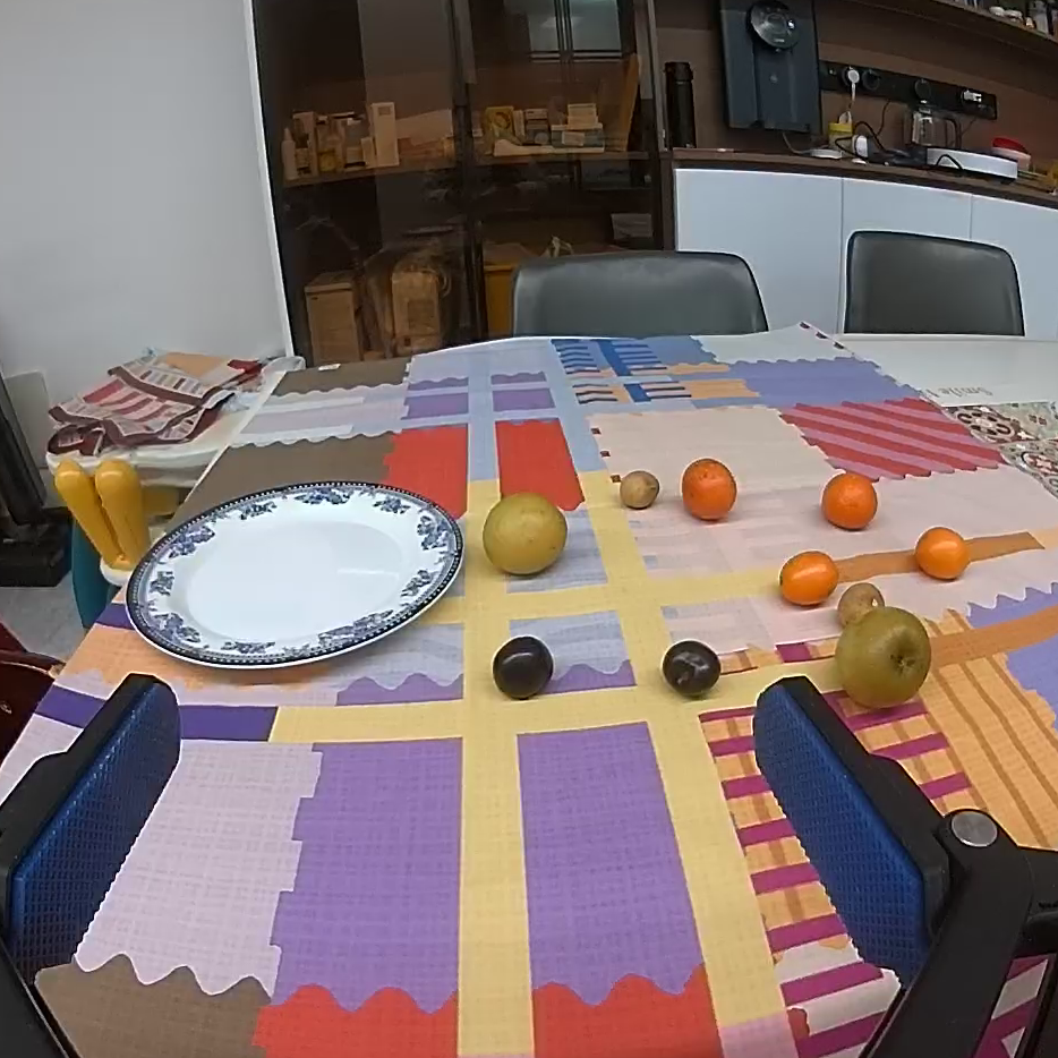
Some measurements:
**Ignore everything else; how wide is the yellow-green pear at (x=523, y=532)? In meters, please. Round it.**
0.05 meters

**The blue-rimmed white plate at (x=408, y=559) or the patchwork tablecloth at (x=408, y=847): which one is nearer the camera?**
the patchwork tablecloth

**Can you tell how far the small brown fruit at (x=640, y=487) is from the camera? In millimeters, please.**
469 millimeters

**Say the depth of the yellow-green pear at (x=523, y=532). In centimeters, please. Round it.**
40 centimeters

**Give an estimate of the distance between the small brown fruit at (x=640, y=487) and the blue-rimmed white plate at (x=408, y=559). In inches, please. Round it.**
7 inches

